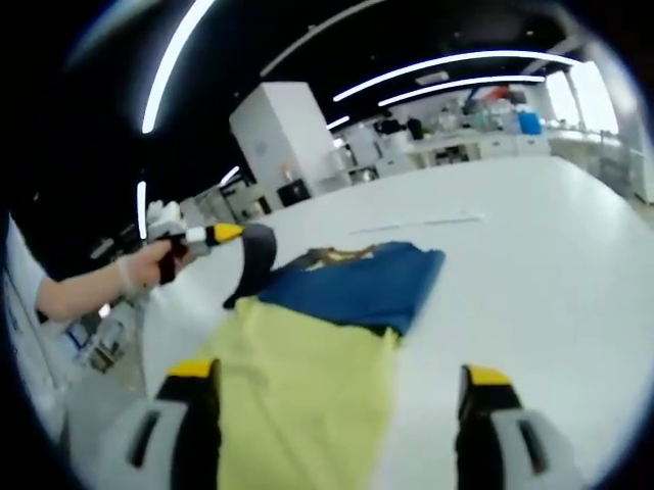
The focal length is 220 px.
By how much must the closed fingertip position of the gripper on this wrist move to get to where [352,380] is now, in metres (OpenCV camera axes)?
(0.002, 0.047, 0.040)

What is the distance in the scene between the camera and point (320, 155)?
9.434 feet

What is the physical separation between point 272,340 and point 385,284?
0.167 metres

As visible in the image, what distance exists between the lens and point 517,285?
0.173 meters

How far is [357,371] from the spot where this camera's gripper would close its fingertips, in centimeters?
6.3

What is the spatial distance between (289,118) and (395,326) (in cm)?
311.6

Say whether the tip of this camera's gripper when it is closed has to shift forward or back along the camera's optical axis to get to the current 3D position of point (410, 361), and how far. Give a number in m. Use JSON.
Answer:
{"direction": "forward", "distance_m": 0.042}

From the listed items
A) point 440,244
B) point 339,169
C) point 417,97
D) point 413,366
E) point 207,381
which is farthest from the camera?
point 417,97

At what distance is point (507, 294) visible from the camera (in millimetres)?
173

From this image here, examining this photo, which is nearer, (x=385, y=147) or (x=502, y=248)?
(x=502, y=248)

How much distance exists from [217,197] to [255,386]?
21.383 feet

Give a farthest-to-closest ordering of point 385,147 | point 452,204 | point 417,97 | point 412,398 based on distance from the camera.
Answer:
1. point 417,97
2. point 385,147
3. point 452,204
4. point 412,398

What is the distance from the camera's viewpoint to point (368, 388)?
15.4 cm

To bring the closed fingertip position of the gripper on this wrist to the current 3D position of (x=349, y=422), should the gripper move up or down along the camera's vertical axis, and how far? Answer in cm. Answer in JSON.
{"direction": "down", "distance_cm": 6.9}

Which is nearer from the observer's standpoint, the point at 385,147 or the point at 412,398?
the point at 412,398

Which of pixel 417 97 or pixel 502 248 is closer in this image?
pixel 502 248

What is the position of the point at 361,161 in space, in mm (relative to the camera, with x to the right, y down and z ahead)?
(291, -1207, 2319)

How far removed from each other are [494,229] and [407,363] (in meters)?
0.264

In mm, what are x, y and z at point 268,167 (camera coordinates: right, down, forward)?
(-1015, -1421, 2832)

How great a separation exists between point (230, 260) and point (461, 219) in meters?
0.818

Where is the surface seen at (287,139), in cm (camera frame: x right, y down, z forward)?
(-64.8, -164.6, 243.3)

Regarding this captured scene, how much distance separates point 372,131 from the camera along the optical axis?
2.149 m

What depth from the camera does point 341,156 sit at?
8.084ft

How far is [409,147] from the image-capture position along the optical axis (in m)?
2.203

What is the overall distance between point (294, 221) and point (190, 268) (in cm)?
84.9

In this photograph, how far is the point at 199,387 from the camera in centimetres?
6.7

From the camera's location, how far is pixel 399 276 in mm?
274
